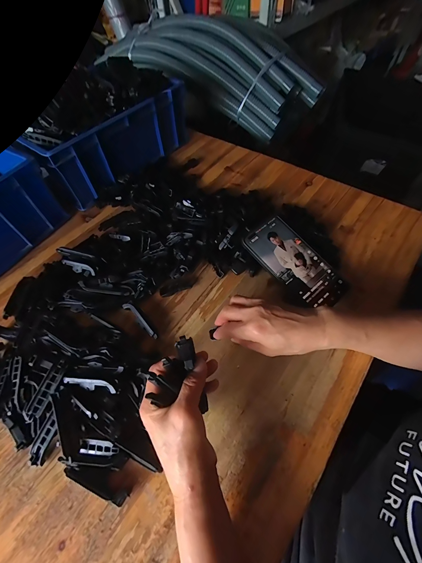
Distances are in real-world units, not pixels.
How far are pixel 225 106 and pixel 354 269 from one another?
23.61 inches

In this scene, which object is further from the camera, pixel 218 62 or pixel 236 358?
pixel 218 62

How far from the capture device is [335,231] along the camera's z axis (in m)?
0.452

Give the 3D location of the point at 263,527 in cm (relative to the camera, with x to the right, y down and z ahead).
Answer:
(5.2, 24.4, 25.1)

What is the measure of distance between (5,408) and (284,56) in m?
0.945

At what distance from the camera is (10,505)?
10.63 inches

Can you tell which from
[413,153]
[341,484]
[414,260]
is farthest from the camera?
[413,153]

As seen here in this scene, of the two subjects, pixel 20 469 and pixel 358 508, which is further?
pixel 20 469

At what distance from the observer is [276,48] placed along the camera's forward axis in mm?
681

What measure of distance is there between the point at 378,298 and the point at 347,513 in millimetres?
264

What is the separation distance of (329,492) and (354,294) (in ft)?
0.847

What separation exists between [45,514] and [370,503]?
12.32 inches

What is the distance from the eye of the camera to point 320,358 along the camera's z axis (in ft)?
1.096

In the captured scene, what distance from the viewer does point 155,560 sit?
9.54 inches

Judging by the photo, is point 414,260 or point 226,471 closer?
point 226,471

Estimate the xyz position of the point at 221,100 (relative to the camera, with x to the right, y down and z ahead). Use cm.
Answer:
(2.8, -50.1, 70.2)

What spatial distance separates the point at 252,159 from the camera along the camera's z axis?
0.570 meters

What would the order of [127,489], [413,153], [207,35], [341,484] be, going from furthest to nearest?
[413,153] → [207,35] → [341,484] → [127,489]

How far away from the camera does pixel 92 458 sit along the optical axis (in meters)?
0.277

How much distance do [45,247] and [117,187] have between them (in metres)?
0.181

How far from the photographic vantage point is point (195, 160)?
1.879 ft

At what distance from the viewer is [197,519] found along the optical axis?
0.202 metres

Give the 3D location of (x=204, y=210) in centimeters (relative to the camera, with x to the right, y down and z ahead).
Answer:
(-1.2, -12.8, 45.7)
